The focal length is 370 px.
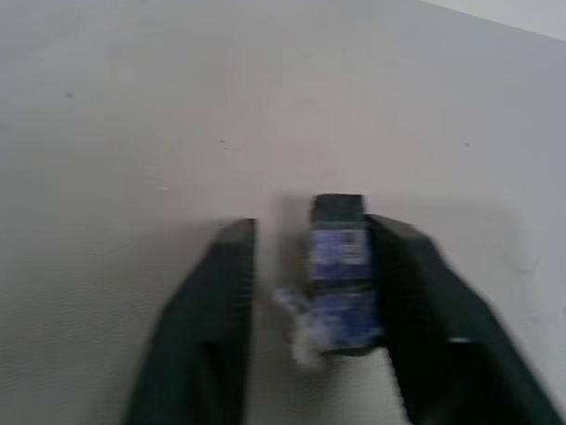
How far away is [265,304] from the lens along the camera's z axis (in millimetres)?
94

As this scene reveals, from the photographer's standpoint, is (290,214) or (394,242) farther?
(290,214)

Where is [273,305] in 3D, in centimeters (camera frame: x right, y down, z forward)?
(-0.3, 2.4, 9.4)

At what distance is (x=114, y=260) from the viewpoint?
9.3 centimetres

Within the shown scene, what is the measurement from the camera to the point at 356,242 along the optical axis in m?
0.090

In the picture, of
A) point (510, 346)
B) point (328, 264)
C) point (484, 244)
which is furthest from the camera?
point (484, 244)

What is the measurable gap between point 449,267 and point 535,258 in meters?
0.062

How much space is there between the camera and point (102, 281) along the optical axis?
0.090 metres

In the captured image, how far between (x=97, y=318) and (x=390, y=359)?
6.8cm

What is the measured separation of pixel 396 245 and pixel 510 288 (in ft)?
0.176

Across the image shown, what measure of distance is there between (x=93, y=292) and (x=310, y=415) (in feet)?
0.193

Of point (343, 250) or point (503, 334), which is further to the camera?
point (343, 250)

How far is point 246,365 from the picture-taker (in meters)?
0.073

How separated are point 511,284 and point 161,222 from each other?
104 millimetres

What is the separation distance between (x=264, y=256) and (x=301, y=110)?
60 mm

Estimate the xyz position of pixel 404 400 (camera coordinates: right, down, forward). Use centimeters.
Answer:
(2.4, 3.7, 7.3)

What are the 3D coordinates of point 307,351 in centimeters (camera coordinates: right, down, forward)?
(0.6, 3.2, 8.5)

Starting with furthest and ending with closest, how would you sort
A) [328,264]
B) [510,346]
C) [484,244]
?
[484,244] > [328,264] > [510,346]

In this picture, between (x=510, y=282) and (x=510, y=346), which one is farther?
(x=510, y=282)

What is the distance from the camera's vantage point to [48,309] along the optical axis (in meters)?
0.085

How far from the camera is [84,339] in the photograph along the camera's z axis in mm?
83

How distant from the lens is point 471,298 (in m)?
0.068

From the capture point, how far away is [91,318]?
0.280 feet
